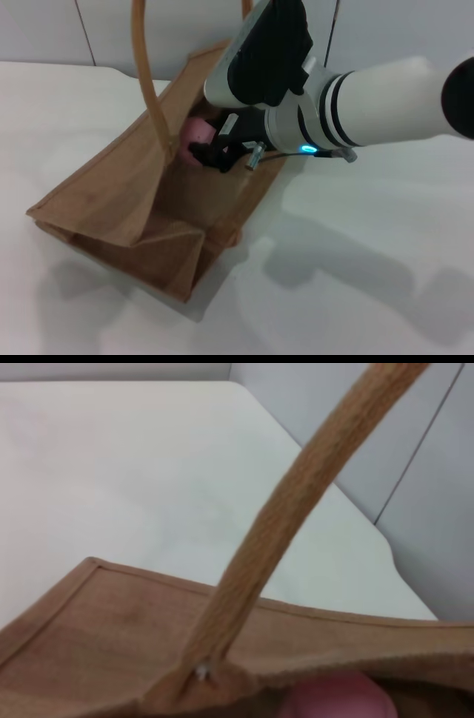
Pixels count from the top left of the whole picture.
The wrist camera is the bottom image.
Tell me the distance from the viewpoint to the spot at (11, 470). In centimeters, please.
It's 42.3 cm away.
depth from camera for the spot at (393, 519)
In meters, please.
Around 0.491 m.
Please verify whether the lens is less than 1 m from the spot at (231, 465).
Yes.
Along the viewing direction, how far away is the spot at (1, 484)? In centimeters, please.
That's 40.6 cm.
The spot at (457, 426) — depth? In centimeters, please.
The depth is 40.6 cm.
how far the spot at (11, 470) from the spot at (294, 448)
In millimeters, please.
Estimated: 333 mm.
